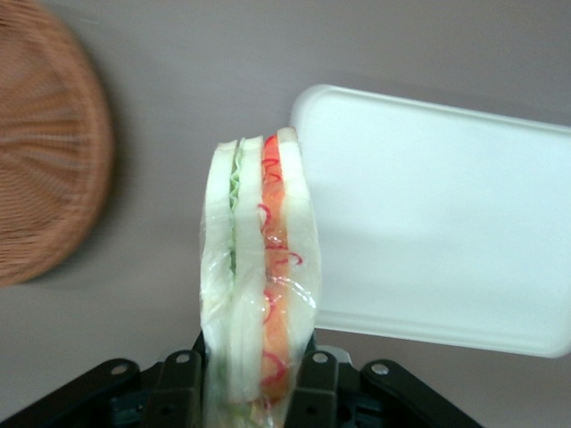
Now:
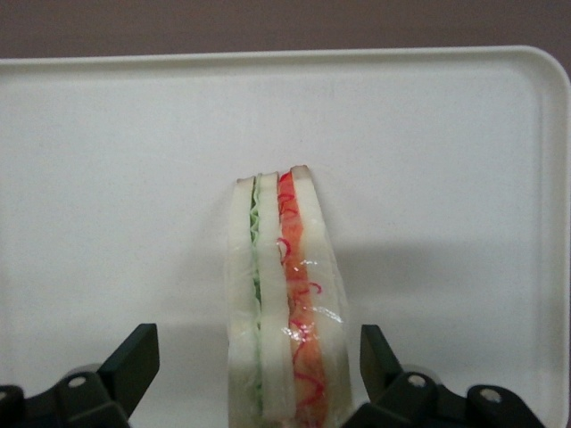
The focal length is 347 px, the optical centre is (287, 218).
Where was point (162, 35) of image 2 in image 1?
[419, 88]
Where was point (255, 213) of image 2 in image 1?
moved
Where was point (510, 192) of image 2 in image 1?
out of view
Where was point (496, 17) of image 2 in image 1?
out of view
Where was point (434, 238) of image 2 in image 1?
[533, 232]
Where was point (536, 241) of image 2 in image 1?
out of view
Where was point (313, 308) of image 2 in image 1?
moved
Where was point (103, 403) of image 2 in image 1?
on the gripper
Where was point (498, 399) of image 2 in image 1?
on the gripper
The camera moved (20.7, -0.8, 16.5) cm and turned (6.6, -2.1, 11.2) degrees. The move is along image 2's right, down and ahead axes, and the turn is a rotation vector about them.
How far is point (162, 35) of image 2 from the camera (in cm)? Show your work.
Same point in image 1: (419, 88)
Lens distortion: small
With the camera's turn undone = (419, 88) rotated by (-6.6, 2.1, -11.2) degrees = (405, 107)
Parallax in x = 405 − 162 = 243 px
Pixels from centre = 405 − 287 = 118 px
Depth = (focal length × move right − pixels from centre × move ahead) ÷ parallax = (347 × 20.7 − 118 × 16.5) ÷ 243 = (7182.9 − 1947) ÷ 243 = 5235.9 ÷ 243 = 21.5 cm
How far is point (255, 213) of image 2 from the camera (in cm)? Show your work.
Same point in image 1: it moved, so can't triangulate
Depth ≈ 18.2 cm
